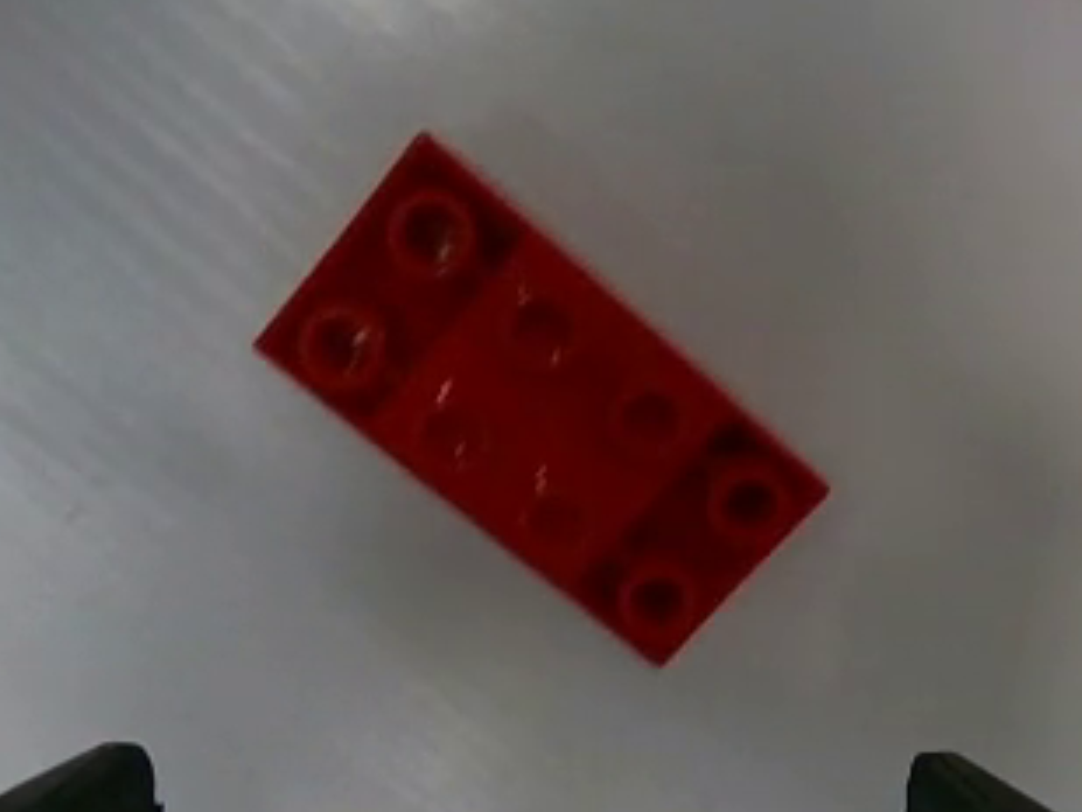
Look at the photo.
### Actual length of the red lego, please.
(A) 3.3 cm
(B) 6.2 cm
(B) 6.2 cm

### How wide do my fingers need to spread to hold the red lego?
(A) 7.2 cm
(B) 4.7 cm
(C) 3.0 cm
(C) 3.0 cm

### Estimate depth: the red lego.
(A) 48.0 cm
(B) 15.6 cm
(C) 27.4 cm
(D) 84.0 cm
(B) 15.6 cm

